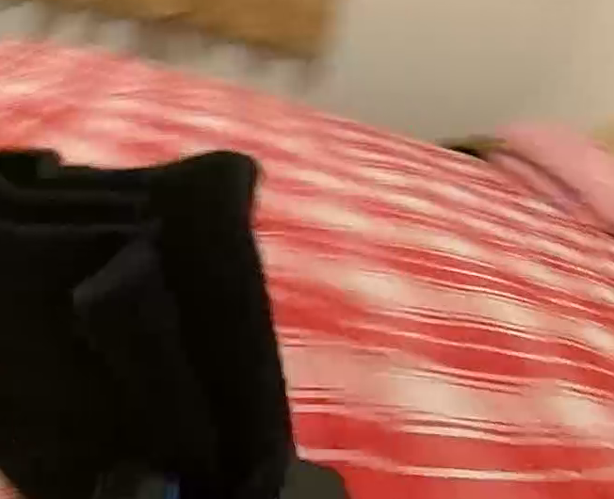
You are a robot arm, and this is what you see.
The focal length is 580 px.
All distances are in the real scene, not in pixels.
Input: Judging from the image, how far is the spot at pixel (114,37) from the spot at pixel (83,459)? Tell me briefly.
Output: It's about 2.292 m.
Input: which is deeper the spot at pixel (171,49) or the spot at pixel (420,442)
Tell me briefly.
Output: The spot at pixel (171,49) sits farther back.
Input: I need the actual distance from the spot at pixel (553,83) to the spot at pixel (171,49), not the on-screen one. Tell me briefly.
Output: approx 1.620 m
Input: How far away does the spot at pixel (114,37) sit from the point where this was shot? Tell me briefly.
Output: Looks like 2.096 m.
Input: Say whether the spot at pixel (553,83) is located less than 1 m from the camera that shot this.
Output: no
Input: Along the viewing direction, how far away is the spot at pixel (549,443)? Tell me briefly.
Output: 0.390 m or so.
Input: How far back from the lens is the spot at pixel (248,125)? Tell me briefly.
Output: 1.009 m, roughly.
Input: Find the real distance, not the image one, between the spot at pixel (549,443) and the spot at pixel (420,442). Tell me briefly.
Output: Roughly 0.125 m.
